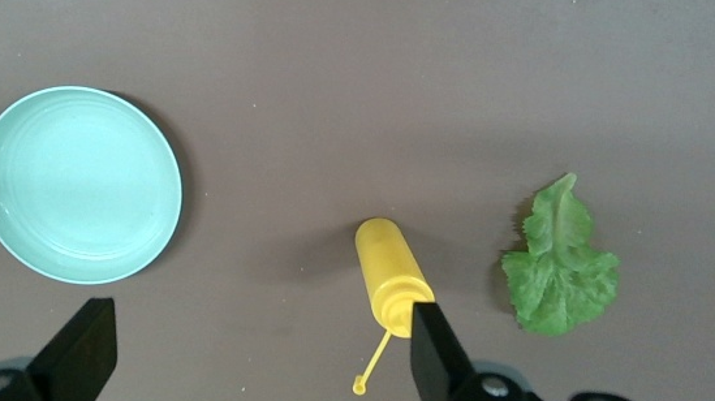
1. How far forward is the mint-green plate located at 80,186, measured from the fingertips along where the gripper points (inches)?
around 13 inches
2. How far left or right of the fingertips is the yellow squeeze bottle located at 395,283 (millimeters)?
right: 84 millimeters
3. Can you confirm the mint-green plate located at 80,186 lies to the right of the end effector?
no
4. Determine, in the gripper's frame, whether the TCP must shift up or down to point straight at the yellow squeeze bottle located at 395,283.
down
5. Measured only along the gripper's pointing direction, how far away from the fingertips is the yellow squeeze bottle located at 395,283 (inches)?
around 8 inches
